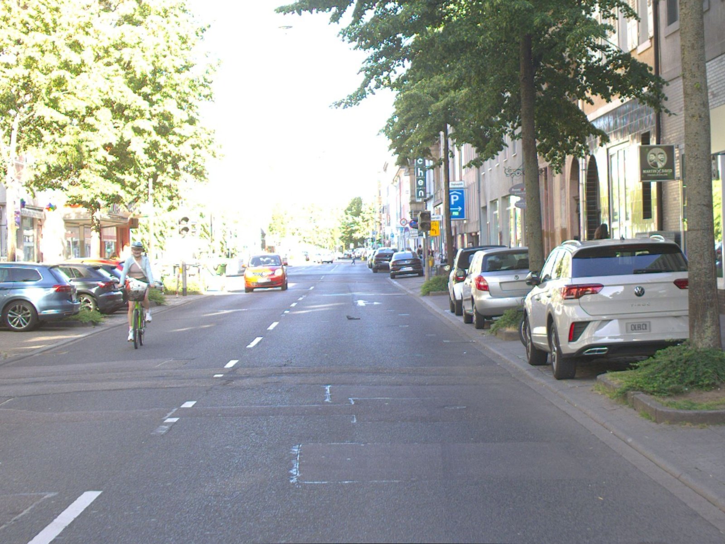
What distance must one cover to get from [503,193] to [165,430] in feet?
182

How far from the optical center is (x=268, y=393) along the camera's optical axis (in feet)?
52.9

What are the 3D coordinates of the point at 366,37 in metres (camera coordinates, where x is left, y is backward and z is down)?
(-0.06, -24.02, -3.60)

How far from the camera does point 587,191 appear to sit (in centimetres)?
4459

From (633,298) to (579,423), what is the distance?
12.5 ft

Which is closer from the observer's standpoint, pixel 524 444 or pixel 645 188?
pixel 524 444

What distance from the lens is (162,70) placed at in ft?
146

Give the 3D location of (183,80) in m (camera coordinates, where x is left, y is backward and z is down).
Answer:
(5.20, -45.21, -5.53)

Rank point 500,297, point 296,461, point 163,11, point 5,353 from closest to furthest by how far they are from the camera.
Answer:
point 296,461
point 5,353
point 500,297
point 163,11

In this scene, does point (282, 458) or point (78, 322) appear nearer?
point (282, 458)

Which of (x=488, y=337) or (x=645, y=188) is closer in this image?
(x=488, y=337)

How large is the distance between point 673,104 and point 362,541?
68.1ft

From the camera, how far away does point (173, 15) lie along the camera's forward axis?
45481mm

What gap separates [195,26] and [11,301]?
51.4 feet

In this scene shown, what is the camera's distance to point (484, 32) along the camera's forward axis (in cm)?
2413

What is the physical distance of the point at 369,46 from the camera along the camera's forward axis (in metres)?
28.5

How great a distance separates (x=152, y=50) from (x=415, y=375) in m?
28.2

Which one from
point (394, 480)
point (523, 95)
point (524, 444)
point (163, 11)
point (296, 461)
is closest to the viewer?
point (394, 480)

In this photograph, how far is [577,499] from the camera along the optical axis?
9.28m

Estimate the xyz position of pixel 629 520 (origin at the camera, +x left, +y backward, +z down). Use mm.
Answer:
(-1477, -8586, 1365)

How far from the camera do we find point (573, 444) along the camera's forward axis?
38.7 feet

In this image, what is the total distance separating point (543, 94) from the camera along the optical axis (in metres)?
26.3

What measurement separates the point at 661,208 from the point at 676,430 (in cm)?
2204
